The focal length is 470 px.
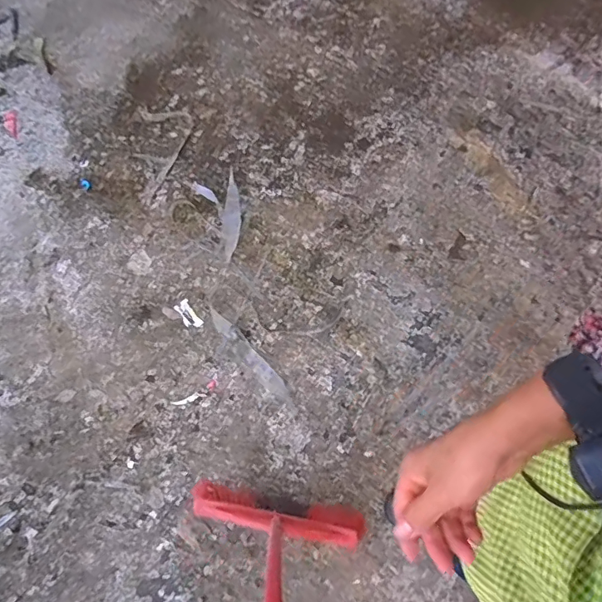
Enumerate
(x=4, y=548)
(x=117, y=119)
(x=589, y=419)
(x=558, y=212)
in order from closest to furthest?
(x=589, y=419)
(x=4, y=548)
(x=558, y=212)
(x=117, y=119)

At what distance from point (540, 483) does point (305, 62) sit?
62.53 inches

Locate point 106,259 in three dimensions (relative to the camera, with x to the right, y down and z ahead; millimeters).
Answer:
(-596, -126, 1438)

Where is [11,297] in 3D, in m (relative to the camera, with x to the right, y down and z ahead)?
(-0.874, -0.011, 1.420)

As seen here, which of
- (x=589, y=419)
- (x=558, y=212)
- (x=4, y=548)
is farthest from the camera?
(x=558, y=212)

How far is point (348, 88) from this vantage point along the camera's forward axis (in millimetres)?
1640

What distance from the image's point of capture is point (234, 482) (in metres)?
1.21

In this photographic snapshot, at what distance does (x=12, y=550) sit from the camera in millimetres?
1180

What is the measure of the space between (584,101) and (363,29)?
2.666ft

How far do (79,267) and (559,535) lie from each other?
139.3 cm

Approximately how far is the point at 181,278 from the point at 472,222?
0.90 m

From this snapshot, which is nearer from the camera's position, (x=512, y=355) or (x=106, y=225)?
(x=512, y=355)

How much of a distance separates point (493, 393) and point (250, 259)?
0.77 meters

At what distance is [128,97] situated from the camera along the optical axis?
1653 millimetres

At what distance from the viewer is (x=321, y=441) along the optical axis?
123.5 centimetres

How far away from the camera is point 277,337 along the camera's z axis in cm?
133.2

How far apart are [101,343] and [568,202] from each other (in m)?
1.45

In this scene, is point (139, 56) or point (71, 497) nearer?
point (71, 497)

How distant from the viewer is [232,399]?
4.195 ft

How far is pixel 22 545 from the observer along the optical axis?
3.884 ft

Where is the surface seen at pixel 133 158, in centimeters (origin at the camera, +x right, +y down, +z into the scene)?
(-56.0, -47.6, 157.1)

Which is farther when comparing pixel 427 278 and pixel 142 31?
pixel 142 31

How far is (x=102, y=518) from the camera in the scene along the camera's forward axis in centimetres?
120.4
